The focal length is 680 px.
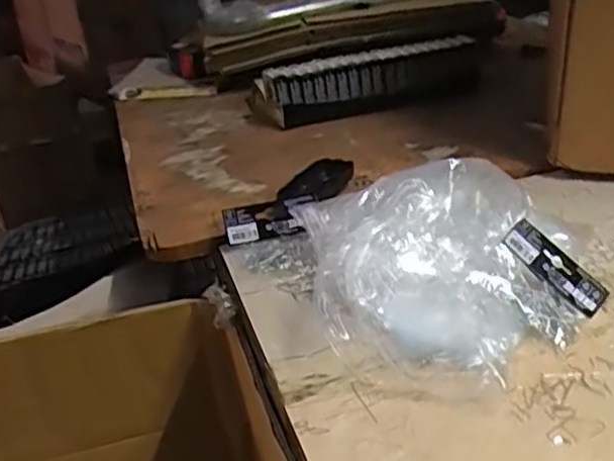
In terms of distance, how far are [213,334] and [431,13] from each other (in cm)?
69.3

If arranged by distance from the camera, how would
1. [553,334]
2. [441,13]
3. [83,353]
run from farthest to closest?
[441,13] → [83,353] → [553,334]

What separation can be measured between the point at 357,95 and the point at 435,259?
0.45 meters

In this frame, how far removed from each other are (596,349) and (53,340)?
486 millimetres

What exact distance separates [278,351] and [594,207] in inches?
15.35

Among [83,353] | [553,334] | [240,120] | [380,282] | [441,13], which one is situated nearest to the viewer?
[553,334]

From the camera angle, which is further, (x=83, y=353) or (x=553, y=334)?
(x=83, y=353)

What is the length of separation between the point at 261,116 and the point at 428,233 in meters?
0.41

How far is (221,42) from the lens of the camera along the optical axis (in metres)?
1.10

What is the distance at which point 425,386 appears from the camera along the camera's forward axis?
506 millimetres

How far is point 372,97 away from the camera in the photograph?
3.211 ft

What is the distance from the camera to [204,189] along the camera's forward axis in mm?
819

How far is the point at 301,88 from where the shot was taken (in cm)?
93.8

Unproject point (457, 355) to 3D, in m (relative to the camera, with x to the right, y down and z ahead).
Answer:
(0.120, 0.099, 0.534)

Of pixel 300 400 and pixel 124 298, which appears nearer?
pixel 300 400

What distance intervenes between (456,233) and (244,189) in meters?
0.30

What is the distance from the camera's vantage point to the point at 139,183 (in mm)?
840

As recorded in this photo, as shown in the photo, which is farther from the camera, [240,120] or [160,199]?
[240,120]

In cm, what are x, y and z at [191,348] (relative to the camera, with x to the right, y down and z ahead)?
(-11.7, 11.9, 69.4)

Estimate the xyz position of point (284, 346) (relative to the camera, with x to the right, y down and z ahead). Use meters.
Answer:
(-0.019, 0.096, 0.566)

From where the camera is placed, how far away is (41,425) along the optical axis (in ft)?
2.29

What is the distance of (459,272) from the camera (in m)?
0.58

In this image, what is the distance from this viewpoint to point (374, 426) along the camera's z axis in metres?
0.48
